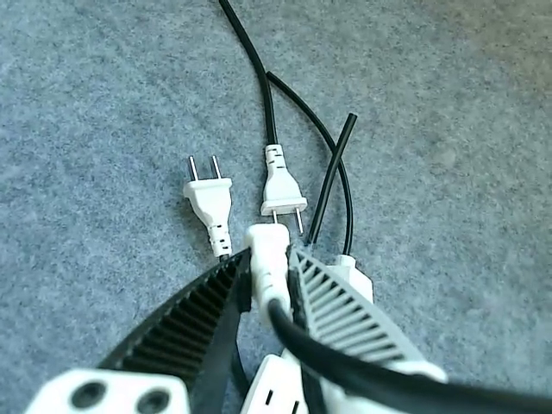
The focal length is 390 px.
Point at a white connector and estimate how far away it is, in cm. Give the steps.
Location: (208, 194)
Endpoints: (192, 206), (230, 206)
Size in pixels = 230 - 192 = 38 px
Real size ≈ 1.9 cm
Depth = focal length × real size / size in pixels = 390 × 1.9 / 38 = 19.5 cm
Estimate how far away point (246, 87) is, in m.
0.233
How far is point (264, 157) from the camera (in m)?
0.223
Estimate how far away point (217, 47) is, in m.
0.236
